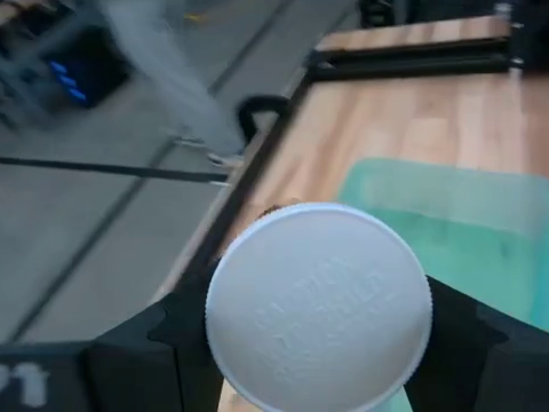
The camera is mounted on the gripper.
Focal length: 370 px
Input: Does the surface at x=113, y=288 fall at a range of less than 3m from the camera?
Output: Yes.
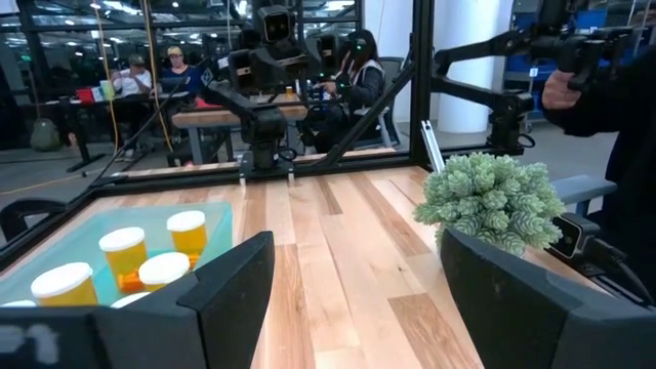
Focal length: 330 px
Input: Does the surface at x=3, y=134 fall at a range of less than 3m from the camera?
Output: No.
